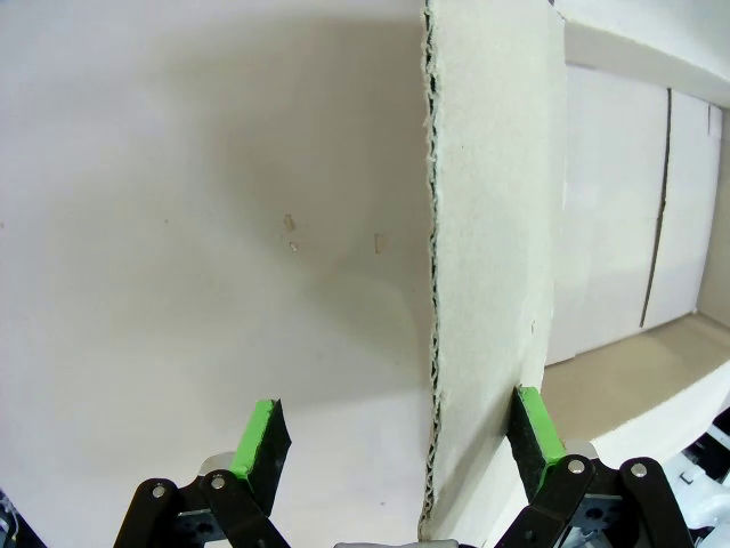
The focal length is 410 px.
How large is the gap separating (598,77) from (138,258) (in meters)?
0.340

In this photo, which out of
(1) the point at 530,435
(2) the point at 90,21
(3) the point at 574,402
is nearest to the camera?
(1) the point at 530,435

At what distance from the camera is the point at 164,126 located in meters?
0.197

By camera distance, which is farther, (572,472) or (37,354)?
(37,354)

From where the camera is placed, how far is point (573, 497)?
3.08 inches

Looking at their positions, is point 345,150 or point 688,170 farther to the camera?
point 688,170

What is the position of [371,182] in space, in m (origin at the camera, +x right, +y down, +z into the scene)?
(0.004, -0.058, 0.240)

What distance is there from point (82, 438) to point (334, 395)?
0.200 m

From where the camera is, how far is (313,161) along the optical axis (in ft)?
0.744

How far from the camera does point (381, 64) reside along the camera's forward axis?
21.6 cm

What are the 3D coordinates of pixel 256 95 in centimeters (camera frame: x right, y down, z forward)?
(-5.9, -10.1, 20.5)

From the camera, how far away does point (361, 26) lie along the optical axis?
205 mm

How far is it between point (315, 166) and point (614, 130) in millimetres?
234

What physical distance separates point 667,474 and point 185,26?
3.149 feet

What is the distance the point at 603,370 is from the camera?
1.022ft

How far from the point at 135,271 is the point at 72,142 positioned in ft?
0.283

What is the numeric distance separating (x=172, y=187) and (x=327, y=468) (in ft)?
0.789

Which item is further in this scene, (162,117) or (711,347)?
(711,347)

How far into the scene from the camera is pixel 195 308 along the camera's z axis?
0.238 metres

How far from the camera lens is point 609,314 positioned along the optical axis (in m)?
0.335

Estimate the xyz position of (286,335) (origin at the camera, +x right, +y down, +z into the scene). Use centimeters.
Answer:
(-5.0, 3.5, 26.0)

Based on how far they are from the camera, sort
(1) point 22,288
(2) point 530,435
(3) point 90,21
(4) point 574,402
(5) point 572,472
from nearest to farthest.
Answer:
(5) point 572,472
(2) point 530,435
(3) point 90,21
(1) point 22,288
(4) point 574,402

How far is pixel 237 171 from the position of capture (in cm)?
21.8
